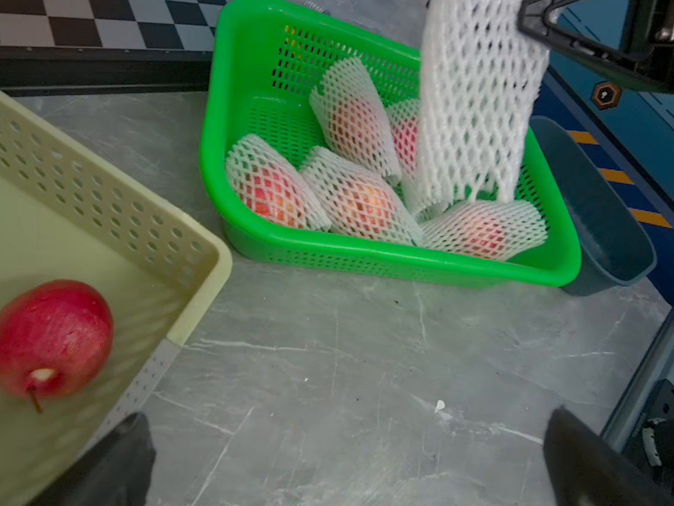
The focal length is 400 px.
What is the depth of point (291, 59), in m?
0.444
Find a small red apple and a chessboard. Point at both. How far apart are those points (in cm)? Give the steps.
Small red apple: pixel (49, 337), depth ≈ 21.5 cm
Chessboard: pixel (57, 18), depth ≈ 35.4 cm
Gap across the image ≈ 23.9 cm
Depth gap = 35.4 - 21.5 = 13.9 cm
Total distance = √(gap across the image² + depth gap²) = √(23.9² + 13.9²) = 27.6 cm
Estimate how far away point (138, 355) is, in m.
0.280
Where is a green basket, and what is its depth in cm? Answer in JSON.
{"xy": [277, 43], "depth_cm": 42.6}
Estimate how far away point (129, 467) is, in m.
0.083
